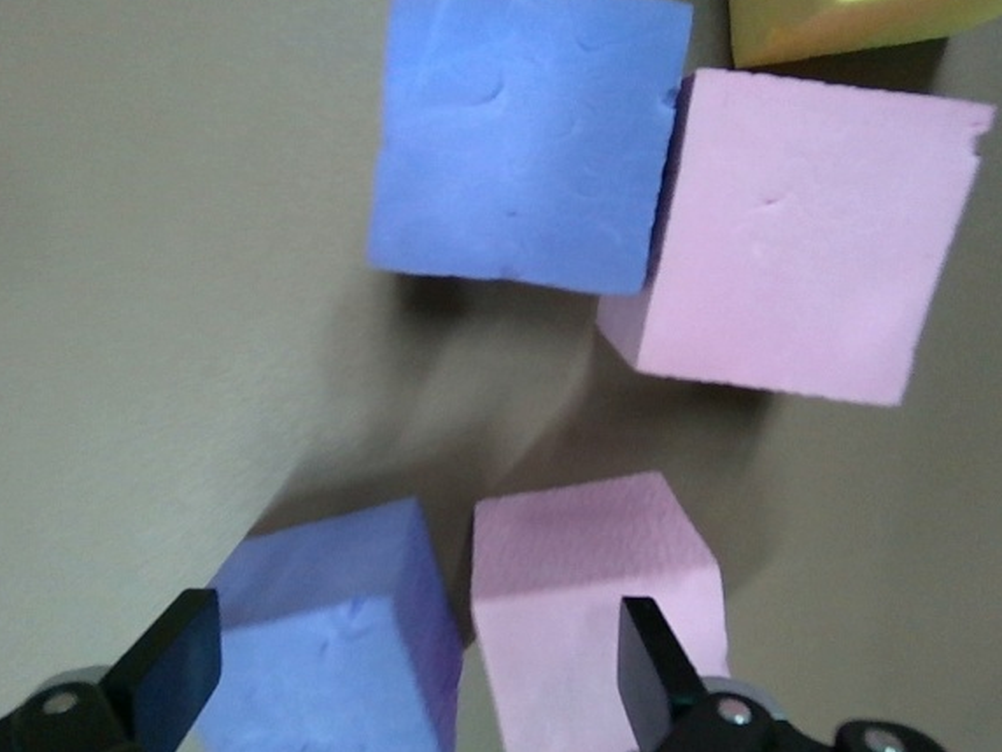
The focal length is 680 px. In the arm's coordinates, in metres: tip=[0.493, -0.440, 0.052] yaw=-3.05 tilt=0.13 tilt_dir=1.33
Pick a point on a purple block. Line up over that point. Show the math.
Purple block: at (337, 665)
Where the gripper would land: (426, 594)
Offset right in the picture ≈ -0.020 m
Offset up in the picture ≈ -0.009 m
Picture right, in the arm's axes = (cos(yaw), sin(yaw)) = (cos(-3.05), sin(-3.05)) = (-0.996, -0.091)
Picture up, in the arm's axes = (-sin(yaw), cos(yaw)) = (0.091, -0.996)
Move = offset right × picture right + offset up × picture up = -0.020 × (-0.996, -0.091) + (-0.009) × (0.091, -0.996) = (0.019, 0.011) m
Target = tip + move = (0.493, -0.440) + (0.019, 0.011) = (0.512, -0.429) m
Distance to move = √(0.019² + 0.011²) = 0.022 m
Lined up already (within 0.02 m)? 0.022 ≥ 0.02, so no
